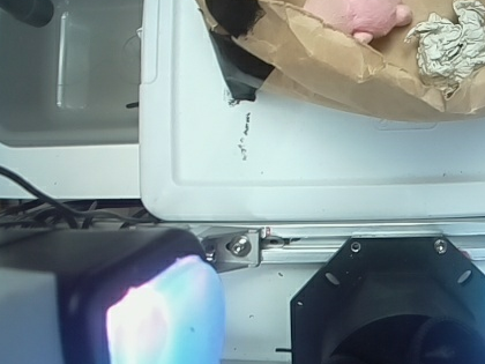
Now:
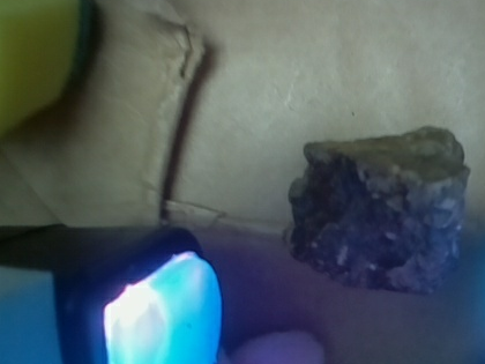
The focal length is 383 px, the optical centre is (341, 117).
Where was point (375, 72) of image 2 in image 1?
out of view
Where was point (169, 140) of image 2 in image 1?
out of view
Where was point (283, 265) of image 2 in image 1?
out of view
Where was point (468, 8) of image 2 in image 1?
out of view
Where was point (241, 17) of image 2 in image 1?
out of view
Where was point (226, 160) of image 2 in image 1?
out of view
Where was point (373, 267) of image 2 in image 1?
out of view
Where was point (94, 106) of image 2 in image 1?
out of view
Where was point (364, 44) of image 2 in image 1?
out of view
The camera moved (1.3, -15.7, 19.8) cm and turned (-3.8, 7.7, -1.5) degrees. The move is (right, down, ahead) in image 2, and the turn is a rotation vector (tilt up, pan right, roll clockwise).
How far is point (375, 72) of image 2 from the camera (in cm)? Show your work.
Same point in image 1: out of view, so can't triangulate
Depth ≈ 9.2 cm
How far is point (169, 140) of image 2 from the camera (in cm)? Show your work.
Same point in image 1: out of view, so can't triangulate
Depth ≈ 8.6 cm
